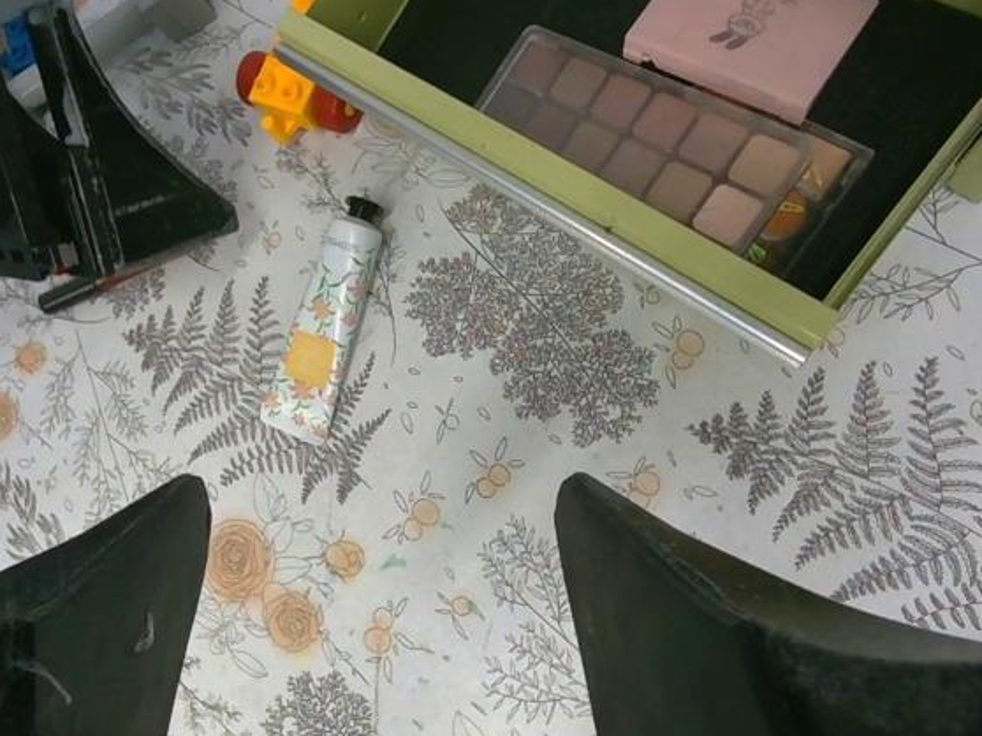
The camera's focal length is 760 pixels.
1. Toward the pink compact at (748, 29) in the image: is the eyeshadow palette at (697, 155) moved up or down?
Up
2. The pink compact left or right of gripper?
Right
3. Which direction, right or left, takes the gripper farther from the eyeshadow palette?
Left
